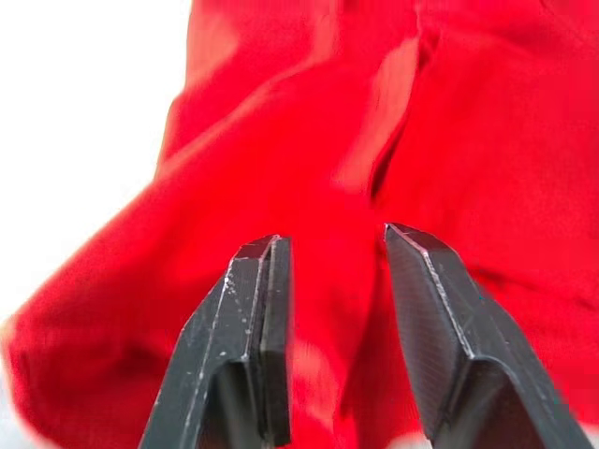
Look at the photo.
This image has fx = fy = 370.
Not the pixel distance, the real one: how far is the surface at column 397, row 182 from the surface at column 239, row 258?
0.074 m
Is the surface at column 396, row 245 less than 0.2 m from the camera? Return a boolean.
true
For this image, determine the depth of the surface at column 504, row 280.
0.112 m
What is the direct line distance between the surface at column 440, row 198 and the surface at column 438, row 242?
0.051 m
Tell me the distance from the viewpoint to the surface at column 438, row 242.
0.079 m
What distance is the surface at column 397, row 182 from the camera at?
0.129 m
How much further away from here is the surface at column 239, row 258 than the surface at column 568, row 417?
0.024 m
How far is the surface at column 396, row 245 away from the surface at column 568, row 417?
0.047 m
